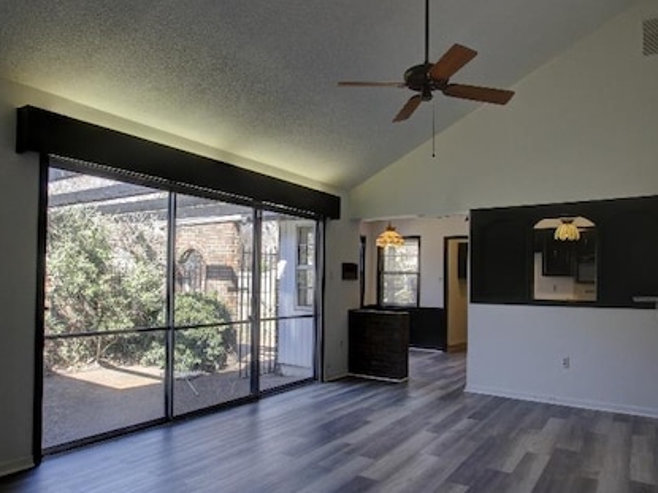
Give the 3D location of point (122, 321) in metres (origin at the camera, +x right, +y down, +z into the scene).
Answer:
(-1.78, 0.65, 4.41)

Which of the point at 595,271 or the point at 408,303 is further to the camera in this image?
the point at 408,303

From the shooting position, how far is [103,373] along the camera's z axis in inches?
170

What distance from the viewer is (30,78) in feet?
12.0

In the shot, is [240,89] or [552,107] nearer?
[240,89]

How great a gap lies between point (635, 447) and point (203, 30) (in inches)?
186

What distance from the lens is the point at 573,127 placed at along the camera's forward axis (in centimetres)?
568

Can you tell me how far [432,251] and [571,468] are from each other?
6236 mm

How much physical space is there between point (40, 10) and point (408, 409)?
4.61 meters

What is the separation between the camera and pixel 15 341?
11.8 ft

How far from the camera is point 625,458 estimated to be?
12.8 feet

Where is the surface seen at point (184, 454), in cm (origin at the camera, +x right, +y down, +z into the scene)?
(-112, 162, 392)

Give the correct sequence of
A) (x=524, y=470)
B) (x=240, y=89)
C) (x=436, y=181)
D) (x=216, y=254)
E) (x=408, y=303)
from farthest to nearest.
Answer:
1. (x=408, y=303)
2. (x=436, y=181)
3. (x=216, y=254)
4. (x=240, y=89)
5. (x=524, y=470)

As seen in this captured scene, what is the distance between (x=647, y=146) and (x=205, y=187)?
4.53 m

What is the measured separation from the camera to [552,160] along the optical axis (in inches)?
228

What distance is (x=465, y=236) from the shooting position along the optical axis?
949cm

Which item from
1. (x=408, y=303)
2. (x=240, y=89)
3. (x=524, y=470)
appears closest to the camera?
(x=524, y=470)

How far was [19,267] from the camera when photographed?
3653 millimetres

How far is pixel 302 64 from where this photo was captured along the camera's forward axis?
439 cm

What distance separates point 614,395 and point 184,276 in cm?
462

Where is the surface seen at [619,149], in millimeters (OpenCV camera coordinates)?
(3092, -1022, 5418)

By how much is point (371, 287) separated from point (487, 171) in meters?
4.43

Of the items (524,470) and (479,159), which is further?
(479,159)
